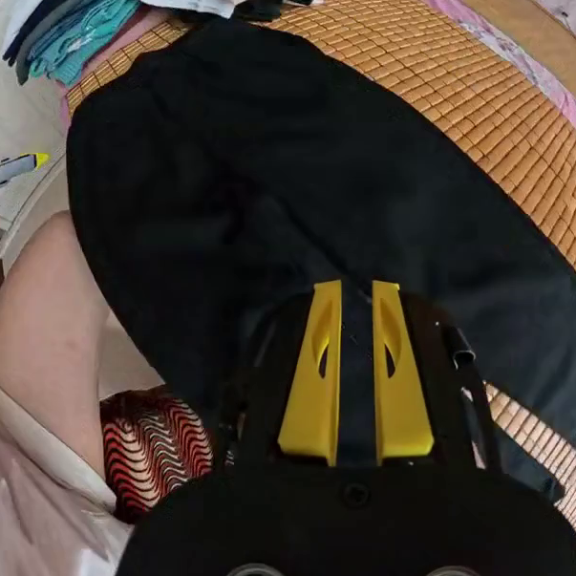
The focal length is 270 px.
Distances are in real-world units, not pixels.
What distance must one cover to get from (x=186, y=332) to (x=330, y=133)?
31.5 centimetres

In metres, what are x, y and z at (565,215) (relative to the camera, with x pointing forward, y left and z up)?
(0.308, -0.501, 0.141)

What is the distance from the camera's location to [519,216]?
304mm

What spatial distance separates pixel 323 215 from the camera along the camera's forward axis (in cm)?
32.2

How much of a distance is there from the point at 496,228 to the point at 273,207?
31.4 centimetres

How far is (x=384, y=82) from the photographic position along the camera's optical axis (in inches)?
14.86

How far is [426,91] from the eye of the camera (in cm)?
36.9

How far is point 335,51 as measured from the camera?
15.69 inches

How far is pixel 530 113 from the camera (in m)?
0.352

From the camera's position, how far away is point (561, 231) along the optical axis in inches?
11.97

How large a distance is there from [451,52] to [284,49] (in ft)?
1.262

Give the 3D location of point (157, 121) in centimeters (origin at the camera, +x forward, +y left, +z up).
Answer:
(38.5, 23.3, 26.6)

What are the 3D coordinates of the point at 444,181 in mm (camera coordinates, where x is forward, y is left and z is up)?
(313, -211, 153)

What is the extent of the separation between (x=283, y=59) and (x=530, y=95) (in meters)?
0.583

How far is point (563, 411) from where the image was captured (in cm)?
24.9

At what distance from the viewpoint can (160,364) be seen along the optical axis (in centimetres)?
30.5

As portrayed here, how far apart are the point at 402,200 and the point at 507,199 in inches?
7.79

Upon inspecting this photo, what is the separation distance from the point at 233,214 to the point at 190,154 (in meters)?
0.130
